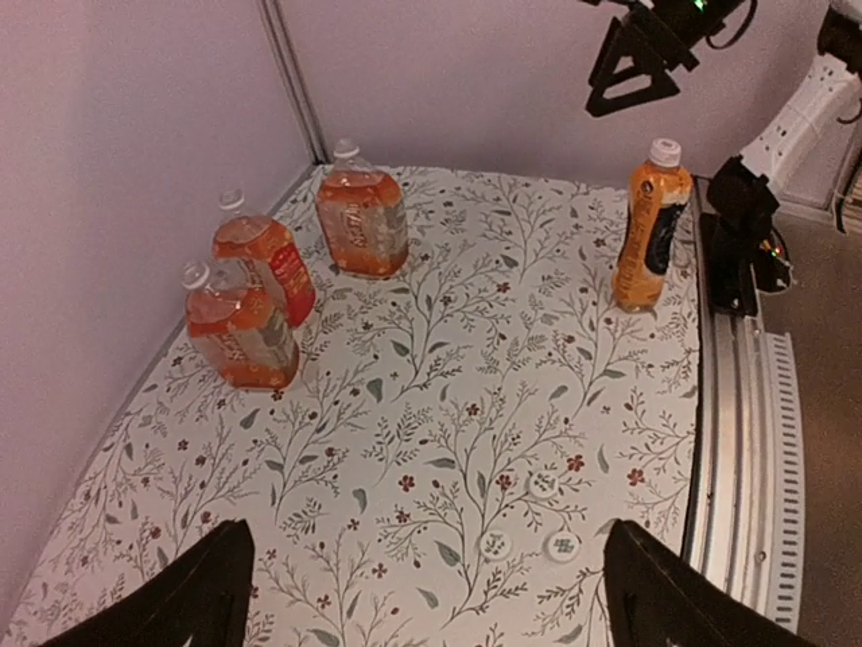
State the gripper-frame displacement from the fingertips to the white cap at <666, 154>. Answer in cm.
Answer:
22.4 cm right, then 6.5 cm up, then 34.3 cm forward
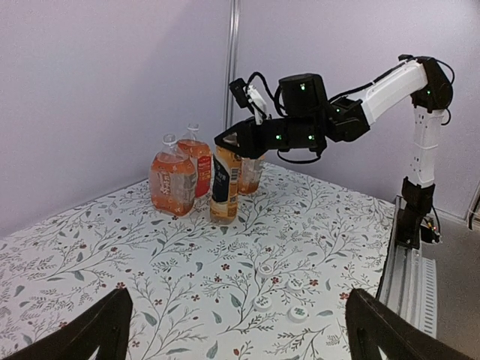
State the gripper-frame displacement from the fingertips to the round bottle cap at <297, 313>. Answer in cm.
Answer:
9.3 cm right, then 26.1 cm down, then 16.9 cm forward
